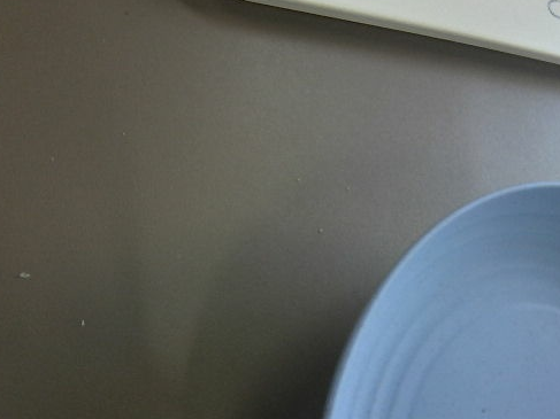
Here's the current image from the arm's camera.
Looking at this photo, what's the depth of the surface at (321, 293)? (in meters) Digits only.

0.219

Looking at this photo, what's the depth of the surface at (158, 364)? (in meters) Digits only.

0.189

Looking at this photo, what's the depth of the surface at (442, 130)? (in meters) Digits only.

0.262

Looking at this photo, what's the depth of the surface at (559, 60)? (in meters) Digits only.

0.299

Looking at this photo, what's the depth of the surface at (555, 121)? (in meters) Digits only.

0.293

